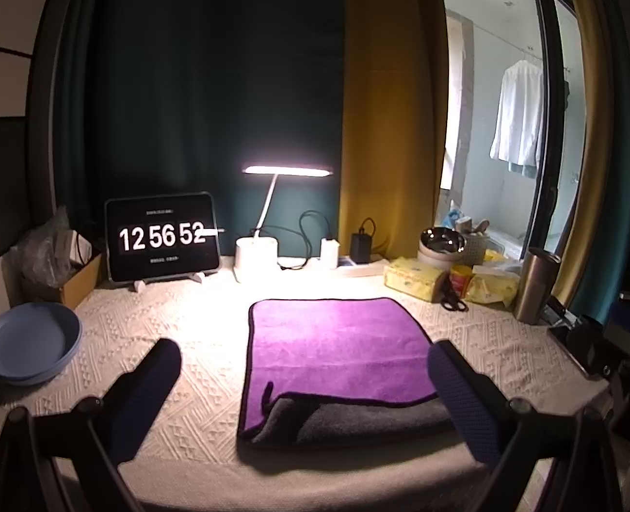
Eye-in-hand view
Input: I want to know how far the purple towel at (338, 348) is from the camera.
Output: roughly 437 millimeters
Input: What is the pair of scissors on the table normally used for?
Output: Cutting materials such as paper.
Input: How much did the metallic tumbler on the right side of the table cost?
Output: The price of the tumbler cannot be determined from the photo.
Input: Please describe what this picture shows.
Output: Two dark gripper fingers are positioned over a cloth-covered table holding a partly folded cloth, with various household items arranged around it and curtains behind.
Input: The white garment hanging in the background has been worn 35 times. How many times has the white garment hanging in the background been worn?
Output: 35 times.
